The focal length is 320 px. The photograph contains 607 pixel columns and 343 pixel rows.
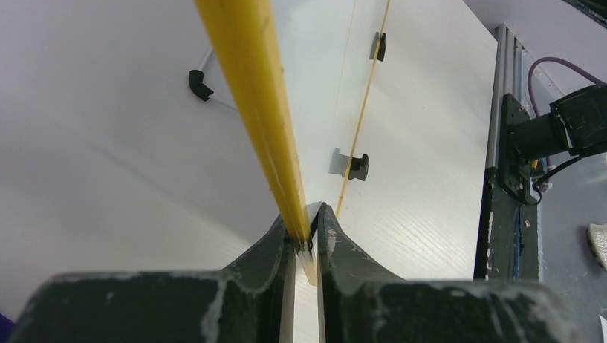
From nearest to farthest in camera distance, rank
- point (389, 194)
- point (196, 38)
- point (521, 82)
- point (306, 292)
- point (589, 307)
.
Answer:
point (306, 292) < point (196, 38) < point (389, 194) < point (589, 307) < point (521, 82)

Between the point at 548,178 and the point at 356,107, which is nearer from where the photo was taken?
the point at 356,107

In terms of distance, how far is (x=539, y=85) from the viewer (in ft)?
2.15

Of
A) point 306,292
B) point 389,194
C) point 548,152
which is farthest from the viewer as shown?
point 548,152

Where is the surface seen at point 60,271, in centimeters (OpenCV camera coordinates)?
(-13.6, 5.6, 18.1)

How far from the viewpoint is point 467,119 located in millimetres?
465

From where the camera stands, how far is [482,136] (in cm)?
47.8

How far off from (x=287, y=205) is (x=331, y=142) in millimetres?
226

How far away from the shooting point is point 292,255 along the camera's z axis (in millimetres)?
89

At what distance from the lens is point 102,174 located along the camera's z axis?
0.20 meters

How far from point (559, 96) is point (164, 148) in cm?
83.5

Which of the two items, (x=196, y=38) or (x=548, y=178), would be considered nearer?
(x=196, y=38)

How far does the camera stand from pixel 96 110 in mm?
213

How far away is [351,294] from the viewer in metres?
0.03

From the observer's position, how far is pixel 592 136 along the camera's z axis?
401 millimetres

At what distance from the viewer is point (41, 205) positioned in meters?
0.18

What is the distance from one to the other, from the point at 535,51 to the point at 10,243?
0.88 meters

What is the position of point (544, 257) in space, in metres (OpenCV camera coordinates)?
(0.362, 0.129, 0.472)

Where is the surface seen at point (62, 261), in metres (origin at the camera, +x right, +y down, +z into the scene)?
(-0.136, 0.051, 0.182)

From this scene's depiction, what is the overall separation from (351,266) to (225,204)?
0.18 meters

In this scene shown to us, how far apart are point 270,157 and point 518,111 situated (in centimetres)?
60.9

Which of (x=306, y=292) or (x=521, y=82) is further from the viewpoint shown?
(x=521, y=82)

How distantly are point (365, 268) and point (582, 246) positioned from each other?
2.253 feet
